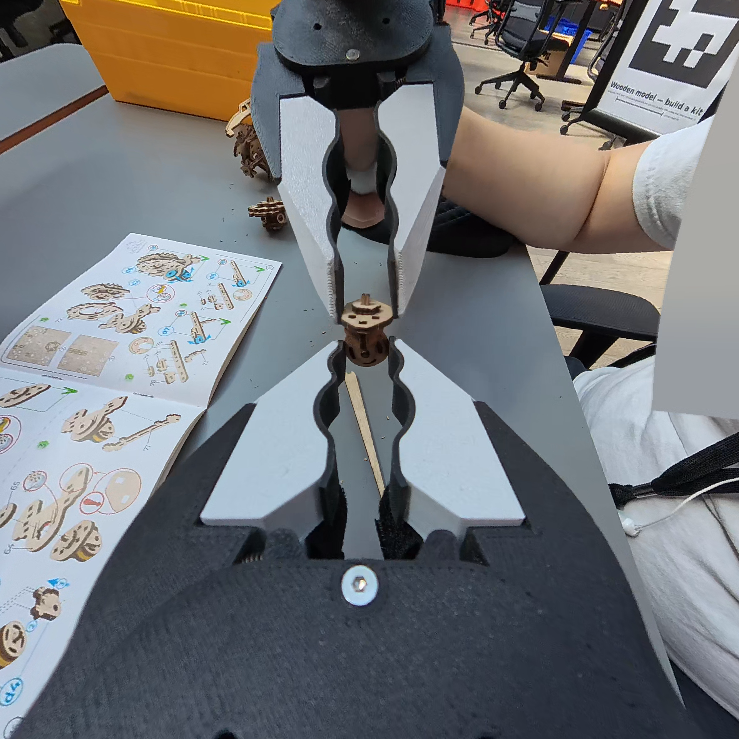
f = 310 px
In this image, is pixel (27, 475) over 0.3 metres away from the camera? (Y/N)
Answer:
N
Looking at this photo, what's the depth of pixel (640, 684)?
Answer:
0.043 metres
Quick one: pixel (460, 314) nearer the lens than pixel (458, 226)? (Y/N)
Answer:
Y
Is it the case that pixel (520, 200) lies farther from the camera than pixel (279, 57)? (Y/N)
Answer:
Y
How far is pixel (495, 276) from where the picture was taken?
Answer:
0.315 metres
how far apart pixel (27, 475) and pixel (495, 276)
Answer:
0.372 metres
